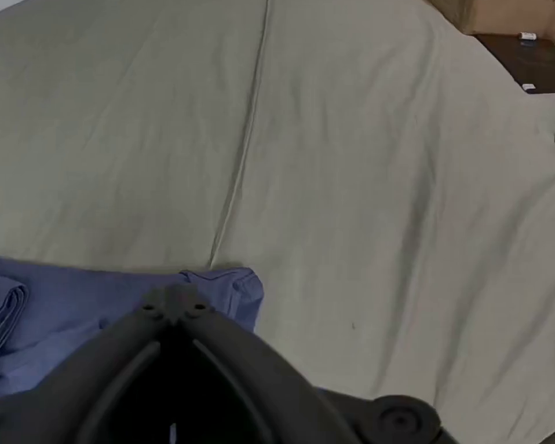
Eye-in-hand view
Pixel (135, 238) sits 31.7 cm from the camera.
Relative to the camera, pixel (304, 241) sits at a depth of 32.4 cm.
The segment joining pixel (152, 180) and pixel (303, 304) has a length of 21.0 cm.
